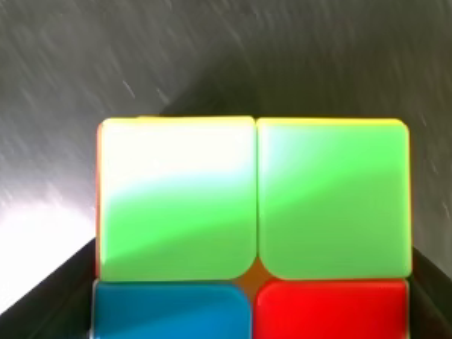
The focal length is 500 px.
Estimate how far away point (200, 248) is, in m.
0.081
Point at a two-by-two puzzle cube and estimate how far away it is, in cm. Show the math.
Pixel: (237, 196)
Edges: (97, 241), (410, 241)
Apparent size = 410 − 97 = 313 px
Physical size ≈ 5.2 cm
Distance from the camera = focal length × physical size ÷ apparent size = 500 × 5.2 ÷ 313 = 8.3 cm
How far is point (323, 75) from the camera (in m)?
0.135
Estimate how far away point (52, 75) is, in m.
0.130
